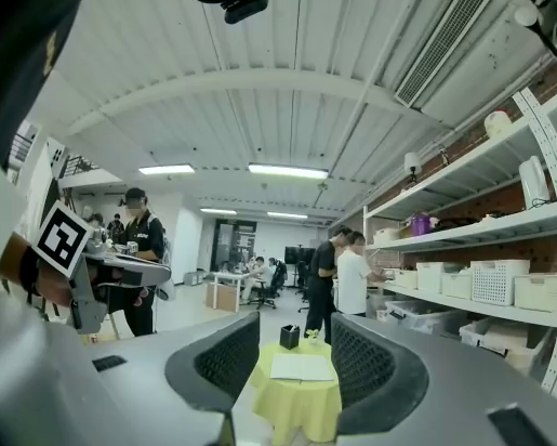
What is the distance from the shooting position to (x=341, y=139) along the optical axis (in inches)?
74.01

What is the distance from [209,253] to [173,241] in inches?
61.57

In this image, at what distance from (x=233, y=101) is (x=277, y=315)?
3702mm

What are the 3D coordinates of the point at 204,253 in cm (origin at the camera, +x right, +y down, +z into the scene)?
(-275.1, 111.3, 582.4)

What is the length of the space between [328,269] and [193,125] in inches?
106.08

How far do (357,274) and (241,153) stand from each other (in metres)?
2.607

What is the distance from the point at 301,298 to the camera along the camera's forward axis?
15.419 feet

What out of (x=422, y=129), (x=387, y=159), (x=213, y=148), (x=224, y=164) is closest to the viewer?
(x=422, y=129)

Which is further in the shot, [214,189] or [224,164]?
[214,189]

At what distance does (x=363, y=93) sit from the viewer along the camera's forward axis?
114.4 centimetres

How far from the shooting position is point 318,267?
5.999ft

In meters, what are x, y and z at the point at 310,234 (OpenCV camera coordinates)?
(1.201, 0.416, 5.955)

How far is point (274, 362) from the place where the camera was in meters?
0.684

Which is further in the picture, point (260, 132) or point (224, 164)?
point (224, 164)

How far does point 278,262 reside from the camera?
154.60 inches

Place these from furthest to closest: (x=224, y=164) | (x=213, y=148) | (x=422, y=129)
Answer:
1. (x=224, y=164)
2. (x=213, y=148)
3. (x=422, y=129)

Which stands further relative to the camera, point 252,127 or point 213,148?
point 213,148

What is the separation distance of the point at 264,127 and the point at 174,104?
4.058ft

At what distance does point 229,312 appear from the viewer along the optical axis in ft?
9.907

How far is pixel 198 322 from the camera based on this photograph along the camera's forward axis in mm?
2352

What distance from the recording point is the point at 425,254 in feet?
4.860

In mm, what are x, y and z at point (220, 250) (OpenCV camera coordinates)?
(-2114, 971, 5730)

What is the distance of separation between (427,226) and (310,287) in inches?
53.86
